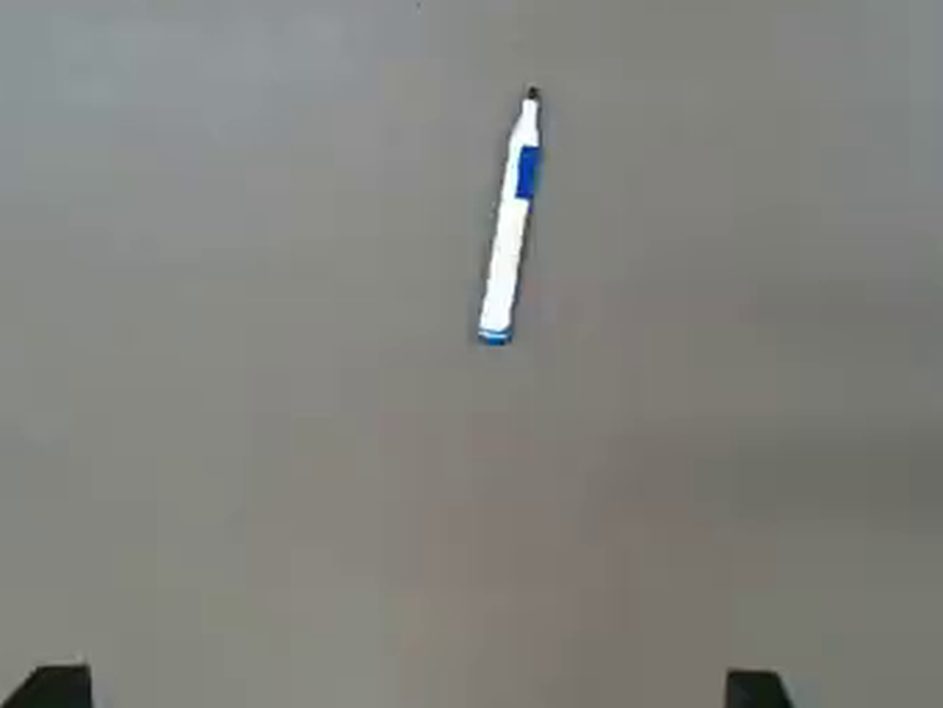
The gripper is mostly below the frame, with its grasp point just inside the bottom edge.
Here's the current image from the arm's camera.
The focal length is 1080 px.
fingertips to the marker under 700 mm?
(a) Yes (b) No
-> a
